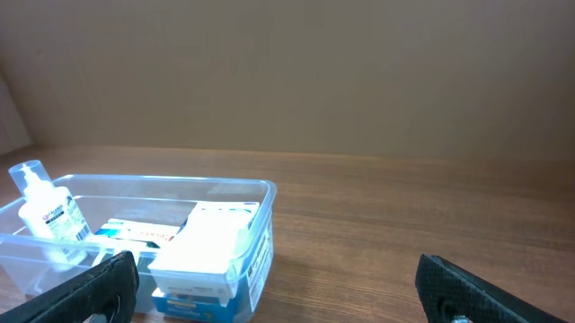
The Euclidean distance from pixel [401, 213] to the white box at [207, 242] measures 0.282 m.
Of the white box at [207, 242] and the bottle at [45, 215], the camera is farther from the bottle.
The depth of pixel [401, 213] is 0.422 m.
